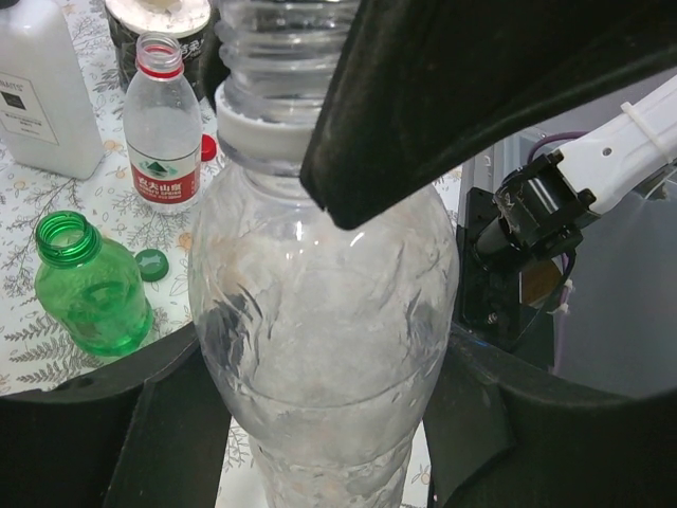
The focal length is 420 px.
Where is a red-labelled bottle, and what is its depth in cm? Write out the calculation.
Position in the image: (164, 127)
Opposite edges: (123, 120), (201, 120)
Span in pixels = 201 − 123 = 78 px
Real span ≈ 6.1 cm
Depth = focal length × real span / span in pixels = 420 × 6.1 / 78 = 32.8 cm
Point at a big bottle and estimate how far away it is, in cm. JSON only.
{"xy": [317, 318], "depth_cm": 6.9}
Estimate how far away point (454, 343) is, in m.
0.100
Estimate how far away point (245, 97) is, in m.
0.061
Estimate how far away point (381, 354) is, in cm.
7.4
